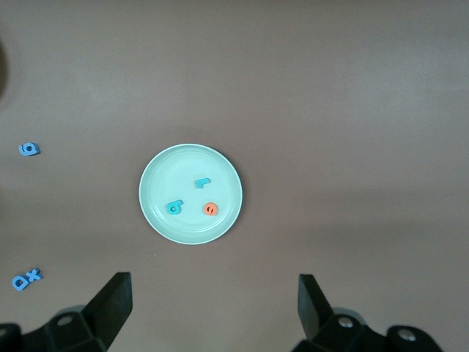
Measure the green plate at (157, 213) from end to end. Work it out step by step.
Real size ≈ 19.9 cm
Edges: (138, 194), (242, 194)
Size in the image = 242 - 138 = 104 px
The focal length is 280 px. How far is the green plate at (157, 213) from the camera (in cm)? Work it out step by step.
Depth = focal length × real size / size in the image = 280 × 19.9 / 104 = 53.6 cm
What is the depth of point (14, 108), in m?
0.549
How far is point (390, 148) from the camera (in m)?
0.552
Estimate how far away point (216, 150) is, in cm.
55.7
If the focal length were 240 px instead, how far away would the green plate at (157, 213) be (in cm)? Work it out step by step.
Depth = focal length × real size / size in the image = 240 × 19.9 / 104 = 45.9 cm
